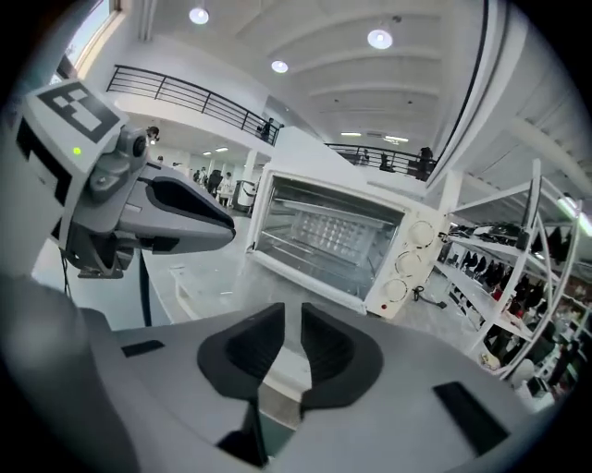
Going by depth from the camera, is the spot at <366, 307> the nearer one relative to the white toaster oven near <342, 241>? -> yes
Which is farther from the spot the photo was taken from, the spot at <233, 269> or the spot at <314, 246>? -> the spot at <314, 246>
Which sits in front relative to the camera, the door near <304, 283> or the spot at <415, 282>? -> the spot at <415, 282>
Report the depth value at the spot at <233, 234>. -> about 13.4 centimeters
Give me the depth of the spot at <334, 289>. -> about 32.3 centimeters
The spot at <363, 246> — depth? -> about 48.8 centimeters
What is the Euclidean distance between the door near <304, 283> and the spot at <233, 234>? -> about 24.6 centimeters
